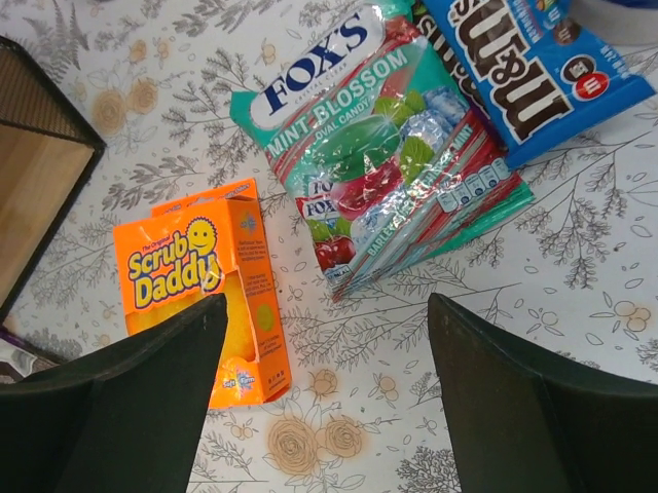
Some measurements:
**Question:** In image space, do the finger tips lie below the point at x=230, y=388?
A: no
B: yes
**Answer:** A

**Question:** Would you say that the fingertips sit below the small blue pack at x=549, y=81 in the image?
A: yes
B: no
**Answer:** A

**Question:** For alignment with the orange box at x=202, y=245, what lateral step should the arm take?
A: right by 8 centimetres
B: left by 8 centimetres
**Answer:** B

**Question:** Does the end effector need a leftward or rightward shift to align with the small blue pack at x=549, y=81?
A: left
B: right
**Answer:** B

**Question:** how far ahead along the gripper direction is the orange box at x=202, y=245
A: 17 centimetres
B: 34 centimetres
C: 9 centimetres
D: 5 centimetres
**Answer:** C

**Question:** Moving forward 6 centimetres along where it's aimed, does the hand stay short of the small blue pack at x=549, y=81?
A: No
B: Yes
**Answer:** B

